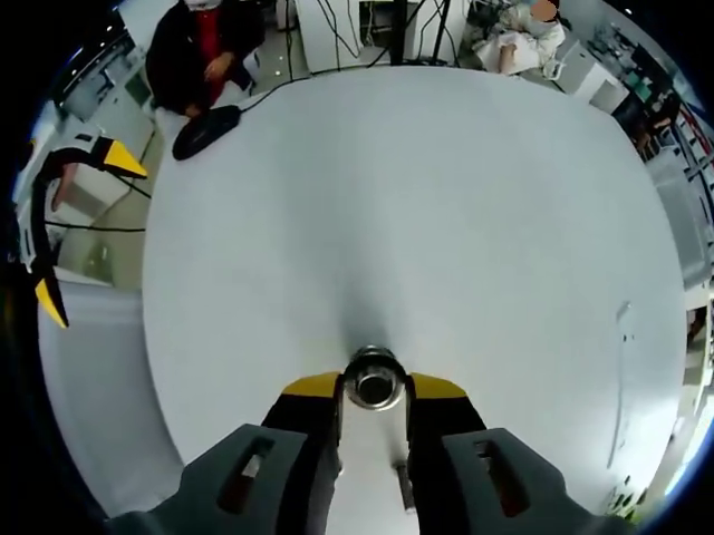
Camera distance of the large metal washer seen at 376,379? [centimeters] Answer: 12 centimeters.
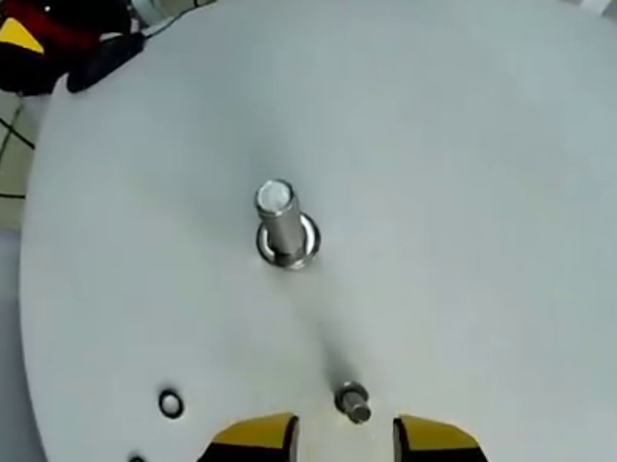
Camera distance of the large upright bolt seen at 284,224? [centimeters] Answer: 15 centimeters.
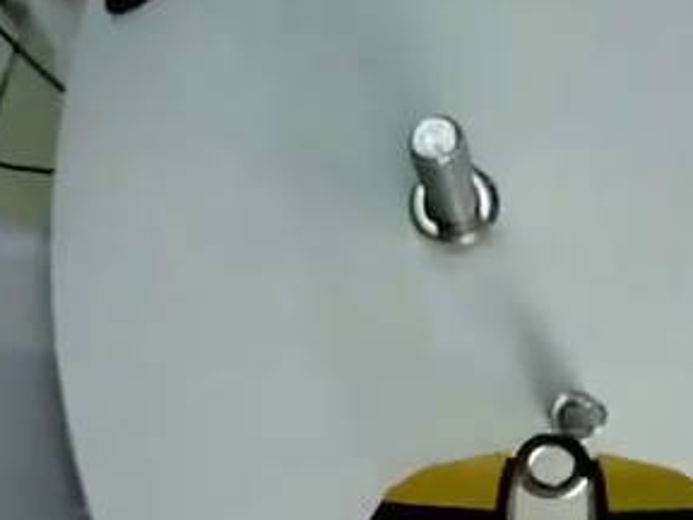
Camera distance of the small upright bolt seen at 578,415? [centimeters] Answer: 17 centimeters.
